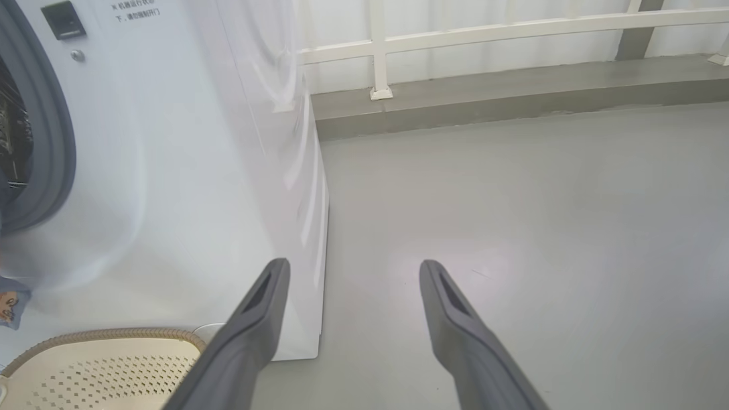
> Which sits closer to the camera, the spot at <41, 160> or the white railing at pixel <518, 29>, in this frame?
That's the spot at <41, 160>.
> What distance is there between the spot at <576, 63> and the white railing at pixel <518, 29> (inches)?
Roughly 11.3 in in a straight line.
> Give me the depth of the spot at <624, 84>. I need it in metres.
The camera is 1.070 m from the spot at <624, 84>.
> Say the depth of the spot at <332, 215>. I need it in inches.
I'd say 31.0 in.
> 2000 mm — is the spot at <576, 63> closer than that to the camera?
Yes
